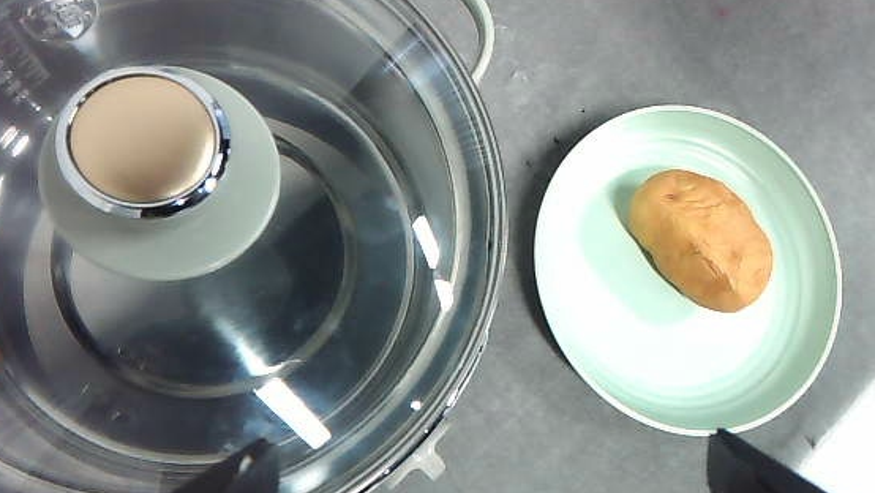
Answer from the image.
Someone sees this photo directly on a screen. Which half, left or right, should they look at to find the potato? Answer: Right
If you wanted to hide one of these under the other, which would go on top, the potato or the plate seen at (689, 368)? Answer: The plate
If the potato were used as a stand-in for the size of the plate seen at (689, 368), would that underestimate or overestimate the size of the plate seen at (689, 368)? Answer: Underestimate
